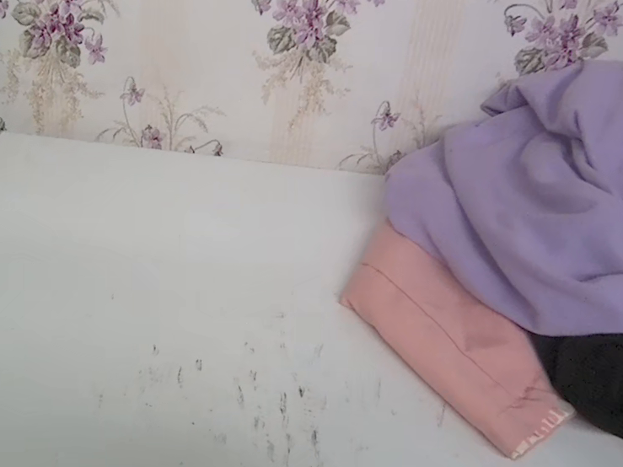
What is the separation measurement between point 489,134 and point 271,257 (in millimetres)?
202

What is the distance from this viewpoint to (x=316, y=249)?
449 millimetres

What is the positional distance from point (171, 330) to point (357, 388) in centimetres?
12.1

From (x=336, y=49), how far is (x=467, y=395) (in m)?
0.291

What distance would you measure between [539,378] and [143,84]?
1.248 ft

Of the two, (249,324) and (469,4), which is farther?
(469,4)

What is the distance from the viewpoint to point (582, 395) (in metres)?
0.352

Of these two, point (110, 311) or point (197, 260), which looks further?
point (197, 260)

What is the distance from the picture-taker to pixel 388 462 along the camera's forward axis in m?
0.330

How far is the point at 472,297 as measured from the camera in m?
0.394

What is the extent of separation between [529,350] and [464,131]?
0.185 meters

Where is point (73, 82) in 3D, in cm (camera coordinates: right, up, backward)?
(-22.7, 13.5, -50.1)

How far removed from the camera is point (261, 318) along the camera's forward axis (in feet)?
1.274

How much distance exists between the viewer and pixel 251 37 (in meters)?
0.495

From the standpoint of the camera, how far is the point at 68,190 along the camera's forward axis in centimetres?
45.4

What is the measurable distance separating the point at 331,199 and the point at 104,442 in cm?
26.9

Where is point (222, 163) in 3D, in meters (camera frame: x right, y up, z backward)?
(-0.085, 0.061, -0.514)

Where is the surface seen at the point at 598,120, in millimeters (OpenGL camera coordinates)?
(194, 76, -439)

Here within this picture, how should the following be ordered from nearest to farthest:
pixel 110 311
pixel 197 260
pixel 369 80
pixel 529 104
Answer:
1. pixel 110 311
2. pixel 197 260
3. pixel 529 104
4. pixel 369 80

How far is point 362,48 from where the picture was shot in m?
0.508

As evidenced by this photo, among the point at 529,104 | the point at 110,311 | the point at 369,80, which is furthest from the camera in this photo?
the point at 369,80

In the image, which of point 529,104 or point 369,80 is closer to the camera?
point 529,104

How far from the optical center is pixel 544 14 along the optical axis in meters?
0.506
